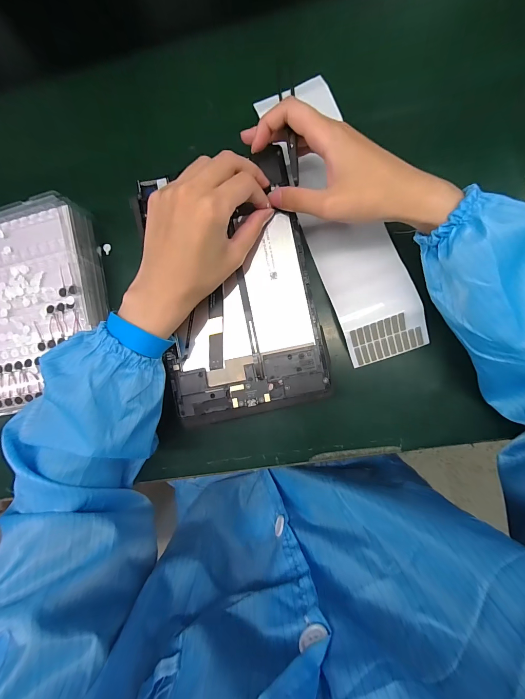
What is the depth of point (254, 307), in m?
0.284
